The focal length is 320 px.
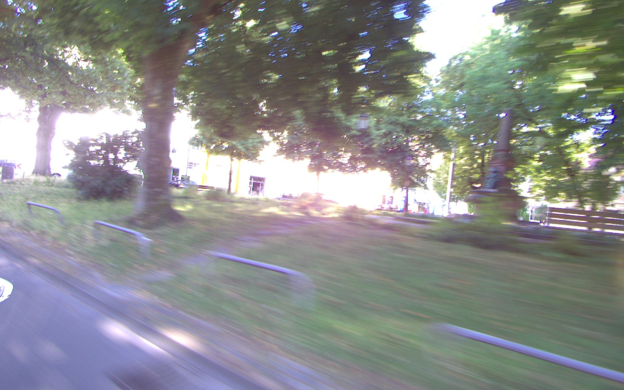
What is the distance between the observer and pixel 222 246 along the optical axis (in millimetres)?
6138

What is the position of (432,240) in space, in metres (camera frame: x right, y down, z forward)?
(2.55, 0.75, 6.88)

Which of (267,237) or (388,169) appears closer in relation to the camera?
(267,237)

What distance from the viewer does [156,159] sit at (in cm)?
693

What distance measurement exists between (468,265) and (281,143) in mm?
22351

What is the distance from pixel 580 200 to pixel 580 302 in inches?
734

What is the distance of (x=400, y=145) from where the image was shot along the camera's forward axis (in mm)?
24408

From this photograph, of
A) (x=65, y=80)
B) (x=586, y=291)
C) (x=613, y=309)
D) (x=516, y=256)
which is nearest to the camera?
(x=613, y=309)

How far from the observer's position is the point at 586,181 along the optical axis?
18413 millimetres

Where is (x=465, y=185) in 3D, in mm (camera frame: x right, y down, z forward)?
(14431, -1695, 30430)

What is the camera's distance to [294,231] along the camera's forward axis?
7412 millimetres

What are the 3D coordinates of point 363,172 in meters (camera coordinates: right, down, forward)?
(3.77, -2.25, 23.94)

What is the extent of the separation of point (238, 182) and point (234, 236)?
36528 mm

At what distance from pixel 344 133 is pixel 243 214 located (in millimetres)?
3752

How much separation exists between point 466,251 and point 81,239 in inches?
283

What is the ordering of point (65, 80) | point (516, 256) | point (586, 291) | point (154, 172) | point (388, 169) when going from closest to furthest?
point (586, 291) → point (516, 256) → point (154, 172) → point (65, 80) → point (388, 169)

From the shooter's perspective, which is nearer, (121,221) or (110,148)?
(121,221)

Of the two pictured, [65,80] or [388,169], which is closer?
[65,80]

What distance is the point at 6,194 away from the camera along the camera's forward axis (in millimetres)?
10557

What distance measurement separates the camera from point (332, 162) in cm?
2213

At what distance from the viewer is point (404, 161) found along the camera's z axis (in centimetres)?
2490

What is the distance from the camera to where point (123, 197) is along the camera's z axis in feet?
35.7

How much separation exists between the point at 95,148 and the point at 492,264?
11.4 meters
